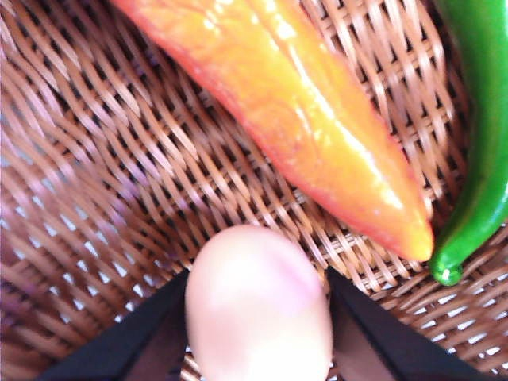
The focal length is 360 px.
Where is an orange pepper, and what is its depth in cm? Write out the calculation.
Location: (302, 119)
Endpoints: (257, 142), (341, 58)
Size in pixels = √((341 − 257)² + (142 − 58)²) = 119 px
Real size ≈ 3.1 cm
Depth = focal length × real size ÷ size in pixels = 360 × 3.1 ÷ 119 = 9.4 cm
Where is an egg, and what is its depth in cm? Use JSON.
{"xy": [258, 310], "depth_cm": 9.1}
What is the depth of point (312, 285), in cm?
10.0
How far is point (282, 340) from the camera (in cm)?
8.9
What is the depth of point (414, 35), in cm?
11.0
